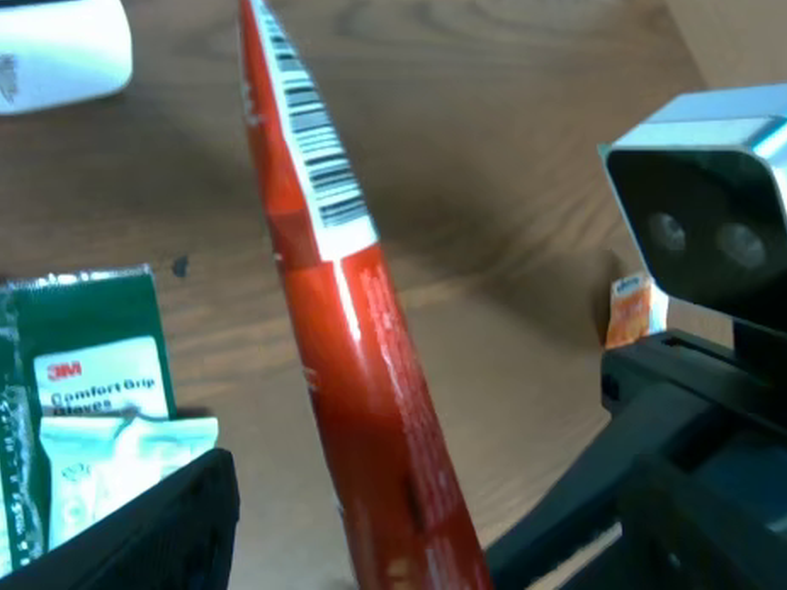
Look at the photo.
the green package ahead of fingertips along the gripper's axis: 171 mm
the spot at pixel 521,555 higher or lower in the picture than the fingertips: Lower
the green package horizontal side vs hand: Left
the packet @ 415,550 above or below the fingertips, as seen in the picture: Below
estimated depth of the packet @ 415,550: 79 mm
